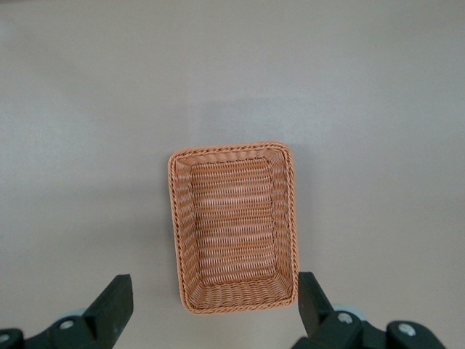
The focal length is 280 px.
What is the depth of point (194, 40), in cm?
58.2
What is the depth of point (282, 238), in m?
0.591
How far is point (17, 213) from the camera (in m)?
0.611
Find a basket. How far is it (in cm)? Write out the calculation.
Position in the image: (231, 192)
Edges: (228, 145), (243, 310)
Size in pixels = √((243 - 228)² + (310 - 145)²) = 166 px
Actual size ≈ 33.6 cm
Depth = focal length × actual size / size in pixels = 280 × 33.6 / 166 = 56.7 cm
